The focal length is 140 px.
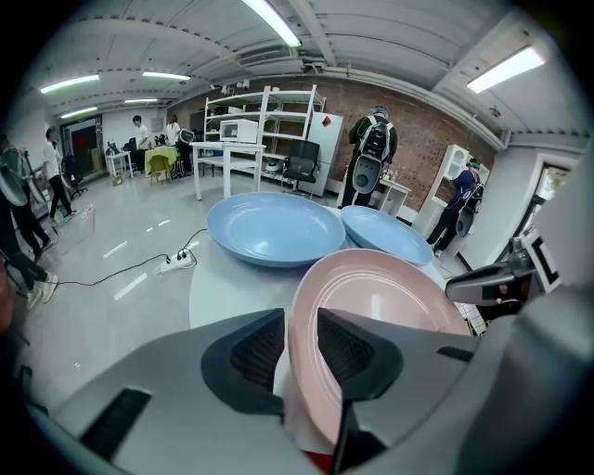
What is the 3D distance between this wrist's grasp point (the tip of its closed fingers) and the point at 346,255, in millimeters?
73

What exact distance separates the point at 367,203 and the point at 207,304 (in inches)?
83.96

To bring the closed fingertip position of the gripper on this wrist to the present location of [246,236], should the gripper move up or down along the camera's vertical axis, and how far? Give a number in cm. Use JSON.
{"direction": "up", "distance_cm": 6.2}

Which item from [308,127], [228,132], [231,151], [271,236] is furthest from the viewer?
[231,151]

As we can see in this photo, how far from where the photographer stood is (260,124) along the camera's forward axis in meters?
2.218

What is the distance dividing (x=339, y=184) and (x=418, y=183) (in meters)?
1.618

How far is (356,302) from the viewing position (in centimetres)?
17.1

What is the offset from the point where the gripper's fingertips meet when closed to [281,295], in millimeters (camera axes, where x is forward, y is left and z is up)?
(57, 31, -15)

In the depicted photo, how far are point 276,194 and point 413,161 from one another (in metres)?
3.115

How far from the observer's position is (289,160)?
188.4cm

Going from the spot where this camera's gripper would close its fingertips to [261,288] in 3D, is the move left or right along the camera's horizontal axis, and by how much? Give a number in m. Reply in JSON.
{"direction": "left", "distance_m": 0.057}

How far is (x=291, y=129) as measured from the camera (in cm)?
256.7

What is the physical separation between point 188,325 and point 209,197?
1802 mm

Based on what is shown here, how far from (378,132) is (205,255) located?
6.149 ft

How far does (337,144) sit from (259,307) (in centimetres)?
273.4

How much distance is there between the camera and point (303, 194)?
2524 millimetres

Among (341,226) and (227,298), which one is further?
(341,226)

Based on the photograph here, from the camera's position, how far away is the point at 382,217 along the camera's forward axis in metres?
0.380

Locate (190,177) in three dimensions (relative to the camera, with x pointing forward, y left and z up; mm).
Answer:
(2424, 2350, 1369)

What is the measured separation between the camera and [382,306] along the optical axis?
0.505ft

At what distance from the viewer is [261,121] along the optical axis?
218.8 cm

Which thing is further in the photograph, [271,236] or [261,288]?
[271,236]

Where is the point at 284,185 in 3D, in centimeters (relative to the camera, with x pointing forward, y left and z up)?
(282.1, 32.2, 117.9)

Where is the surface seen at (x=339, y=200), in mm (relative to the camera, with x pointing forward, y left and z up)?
(2462, -721, 737)

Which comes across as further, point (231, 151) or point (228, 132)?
point (231, 151)

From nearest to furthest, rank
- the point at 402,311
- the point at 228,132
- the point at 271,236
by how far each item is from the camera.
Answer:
the point at 402,311, the point at 271,236, the point at 228,132

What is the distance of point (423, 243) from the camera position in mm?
299
